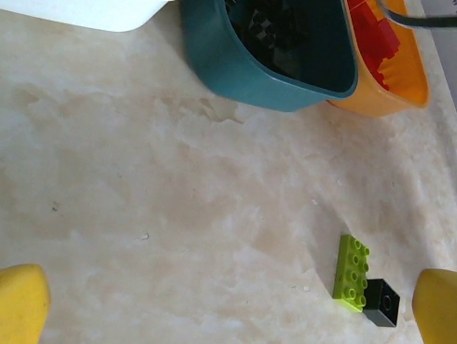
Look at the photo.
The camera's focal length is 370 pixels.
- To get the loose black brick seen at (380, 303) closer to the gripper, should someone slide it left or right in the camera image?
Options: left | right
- left
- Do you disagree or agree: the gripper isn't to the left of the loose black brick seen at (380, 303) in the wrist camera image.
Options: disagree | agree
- disagree
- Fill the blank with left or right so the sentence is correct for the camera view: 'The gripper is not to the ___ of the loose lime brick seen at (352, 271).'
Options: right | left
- right
